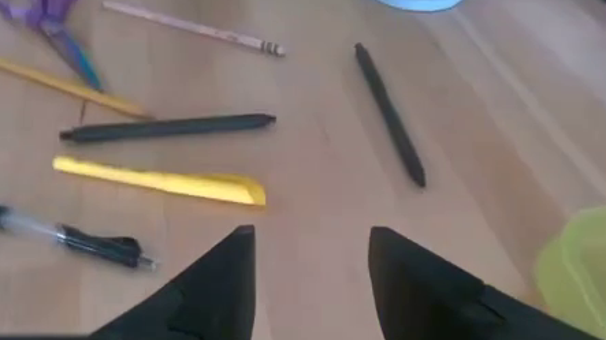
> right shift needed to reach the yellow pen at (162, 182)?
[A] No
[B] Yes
[A] No
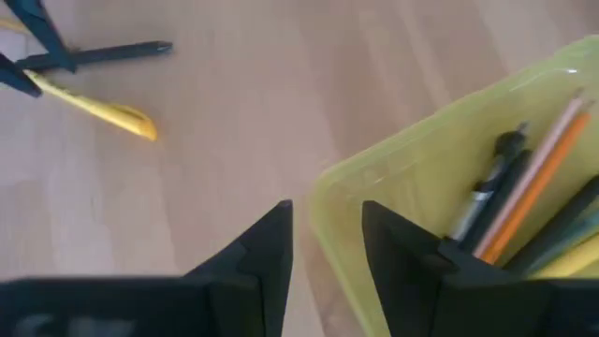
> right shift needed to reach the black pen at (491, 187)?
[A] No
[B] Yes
[B] Yes
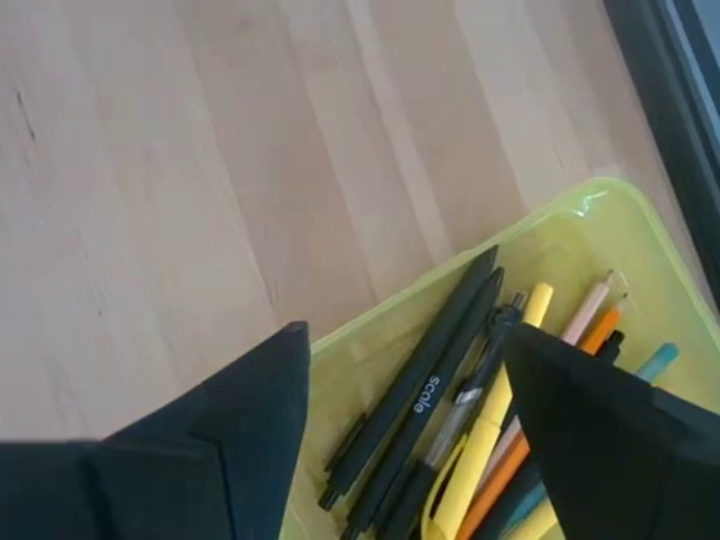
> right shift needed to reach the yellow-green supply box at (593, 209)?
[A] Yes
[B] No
[A] Yes
